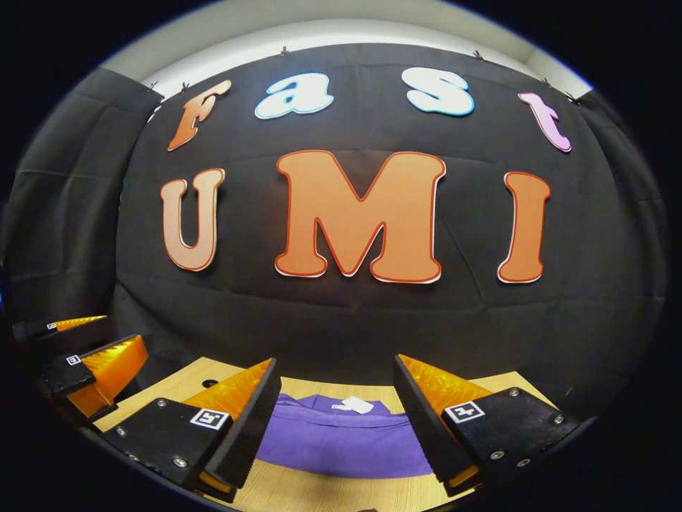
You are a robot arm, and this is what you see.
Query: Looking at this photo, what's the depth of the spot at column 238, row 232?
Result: 501 mm
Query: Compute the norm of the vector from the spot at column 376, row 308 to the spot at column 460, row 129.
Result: 522 mm
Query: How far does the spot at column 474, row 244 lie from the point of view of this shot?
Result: 435 mm
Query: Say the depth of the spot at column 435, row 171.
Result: 415 mm
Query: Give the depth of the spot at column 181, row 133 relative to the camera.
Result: 530 mm
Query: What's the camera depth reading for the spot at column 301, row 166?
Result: 449 mm
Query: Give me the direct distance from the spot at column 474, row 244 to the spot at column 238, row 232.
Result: 540 mm
